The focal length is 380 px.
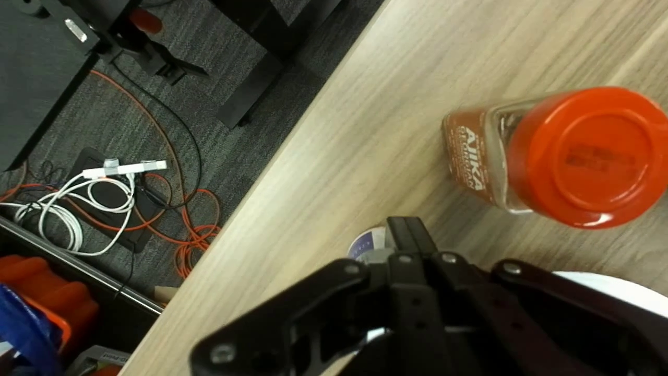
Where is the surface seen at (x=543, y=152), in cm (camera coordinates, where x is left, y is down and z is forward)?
(-6.2, -1.1, 11.4)

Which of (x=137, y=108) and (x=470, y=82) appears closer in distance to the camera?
(x=470, y=82)

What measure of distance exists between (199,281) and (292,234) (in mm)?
68

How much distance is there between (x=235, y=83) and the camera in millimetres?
1237

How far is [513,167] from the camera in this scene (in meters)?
0.127

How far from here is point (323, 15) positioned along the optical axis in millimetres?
1131

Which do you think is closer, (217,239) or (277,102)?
(217,239)

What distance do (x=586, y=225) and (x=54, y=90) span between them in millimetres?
407

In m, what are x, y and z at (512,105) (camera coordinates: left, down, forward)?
(-0.065, -0.031, 0.140)

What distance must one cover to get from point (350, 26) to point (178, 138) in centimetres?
66.8

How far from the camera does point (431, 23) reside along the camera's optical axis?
0.683ft

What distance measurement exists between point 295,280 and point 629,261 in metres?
0.200

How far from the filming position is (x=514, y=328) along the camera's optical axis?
0.088 meters

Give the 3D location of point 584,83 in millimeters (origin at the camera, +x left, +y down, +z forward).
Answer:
(-136, -59, 210)

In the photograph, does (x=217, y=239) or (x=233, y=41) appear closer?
(x=217, y=239)

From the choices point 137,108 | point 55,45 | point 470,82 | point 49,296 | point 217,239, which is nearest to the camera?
point 470,82

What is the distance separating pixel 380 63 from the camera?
213 millimetres

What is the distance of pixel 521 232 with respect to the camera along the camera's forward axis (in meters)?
0.227

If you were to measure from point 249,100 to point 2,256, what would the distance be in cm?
99.6

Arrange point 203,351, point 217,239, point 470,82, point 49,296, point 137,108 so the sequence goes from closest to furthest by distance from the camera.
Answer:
point 203,351
point 470,82
point 217,239
point 49,296
point 137,108

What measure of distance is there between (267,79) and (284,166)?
3.331 feet

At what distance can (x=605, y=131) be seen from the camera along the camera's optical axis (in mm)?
111

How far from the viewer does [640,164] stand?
0.112 metres
